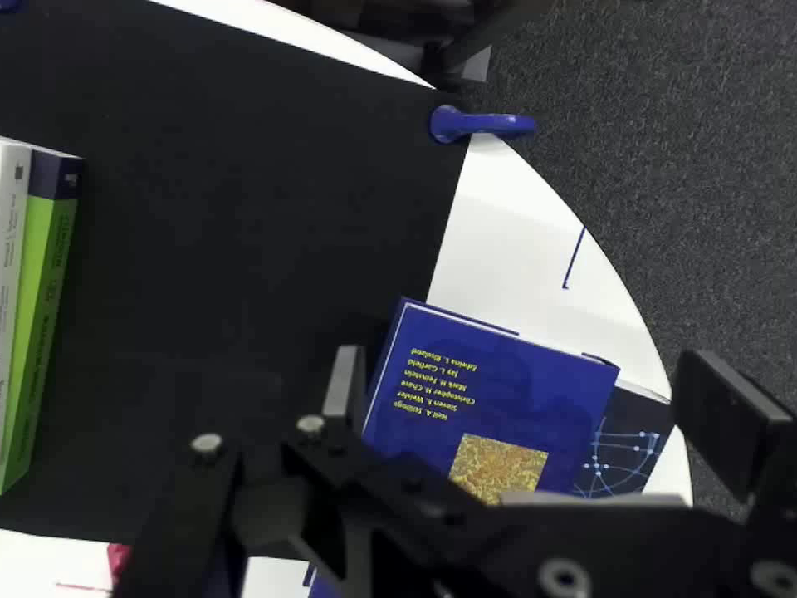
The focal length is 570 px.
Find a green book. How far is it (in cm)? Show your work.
Pixel: (38, 350)
Endpoints: (10, 489), (58, 155)
Apparent size = √((58 − 10)² + (489 − 155)²) = 337 px
Real size ≈ 25.1 cm
Distance = focal length × real size / apparent size = 570 × 25.1 / 337 = 42.5 cm
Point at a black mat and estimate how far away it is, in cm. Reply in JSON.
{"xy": [231, 232], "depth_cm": 44.7}
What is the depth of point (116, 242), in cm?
43.4
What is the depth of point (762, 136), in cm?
136.0
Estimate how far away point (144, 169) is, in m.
0.427
